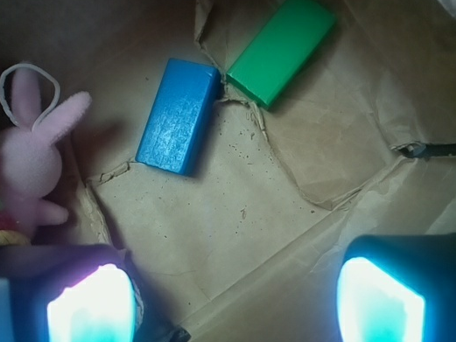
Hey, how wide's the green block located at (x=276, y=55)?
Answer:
3.0 cm
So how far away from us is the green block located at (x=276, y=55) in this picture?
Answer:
15.8 cm
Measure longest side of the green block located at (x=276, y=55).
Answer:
6.5 cm
